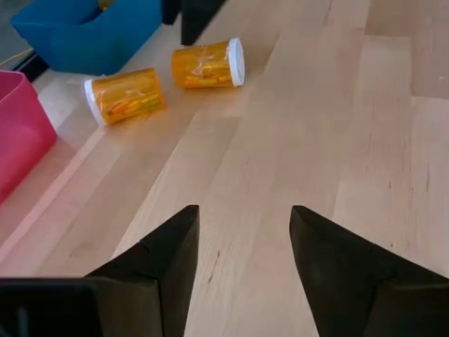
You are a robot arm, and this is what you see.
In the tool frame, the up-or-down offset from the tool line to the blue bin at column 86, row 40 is 79 mm up.
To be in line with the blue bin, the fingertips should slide 156 mm to the left.
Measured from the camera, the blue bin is 335 mm away.
